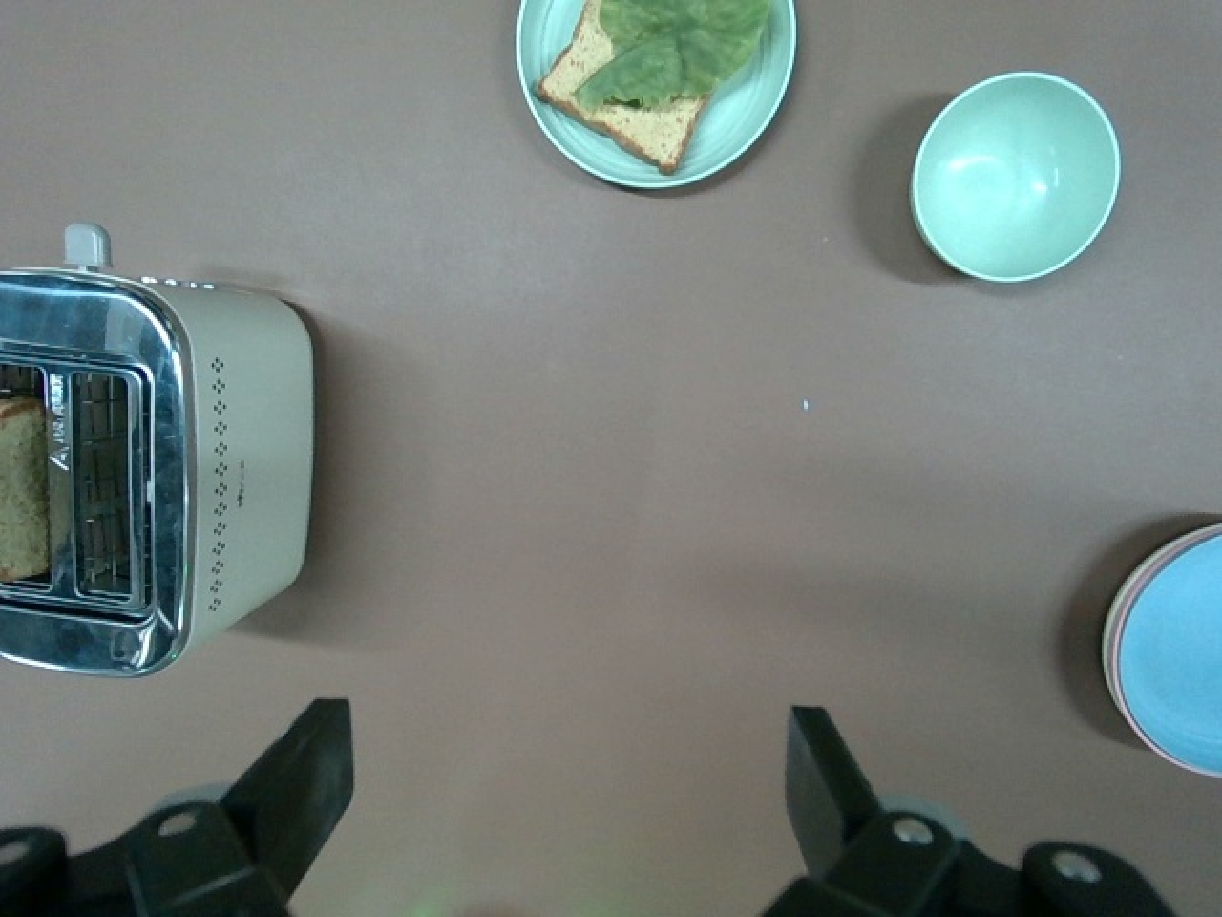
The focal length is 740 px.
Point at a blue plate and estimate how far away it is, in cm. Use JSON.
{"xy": [1165, 621], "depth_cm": 56.6}
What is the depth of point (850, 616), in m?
0.605
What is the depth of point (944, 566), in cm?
59.3
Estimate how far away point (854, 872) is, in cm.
9.4
